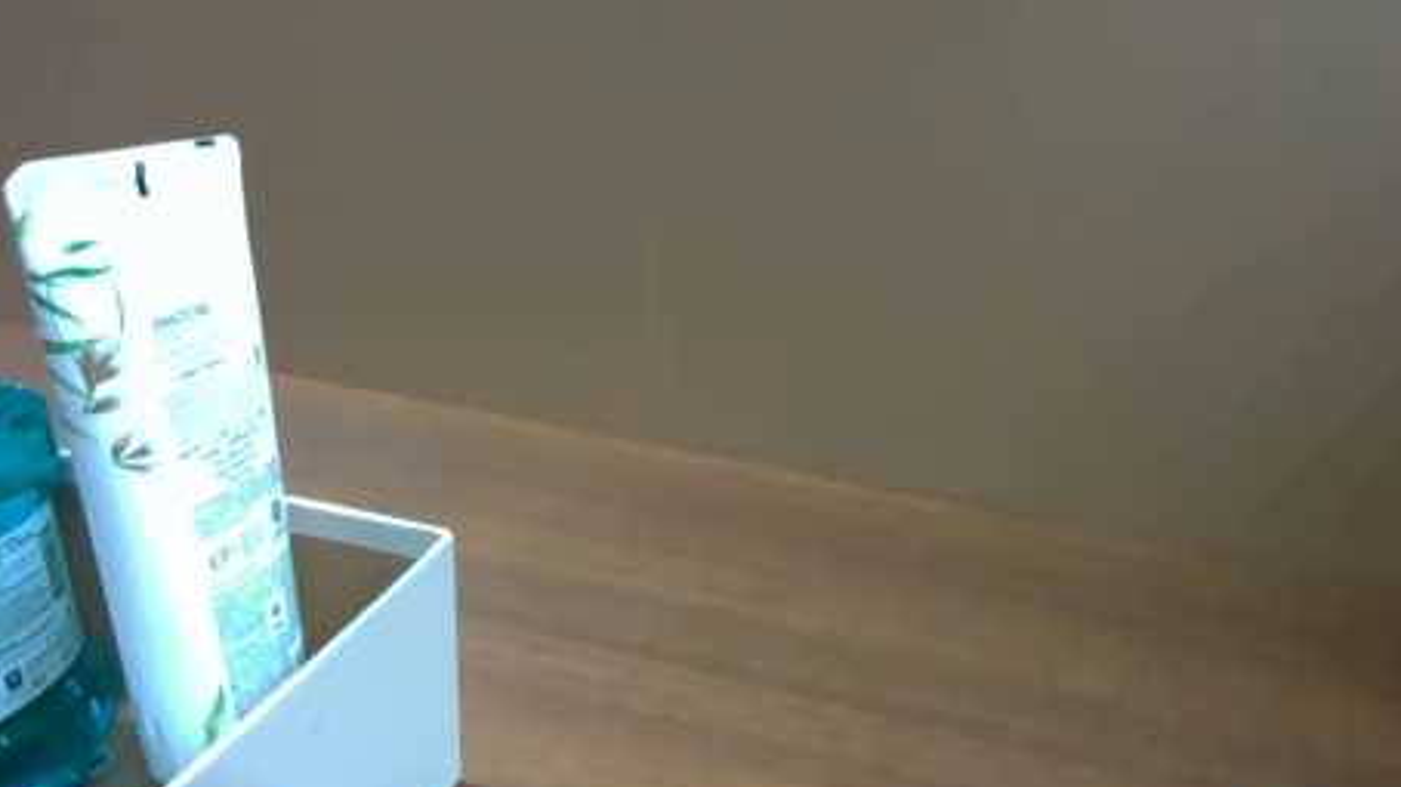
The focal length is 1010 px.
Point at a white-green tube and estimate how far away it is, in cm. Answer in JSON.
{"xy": [131, 211], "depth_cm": 23.5}
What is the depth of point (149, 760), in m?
0.30
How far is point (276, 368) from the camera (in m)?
0.69
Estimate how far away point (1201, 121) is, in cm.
51.2
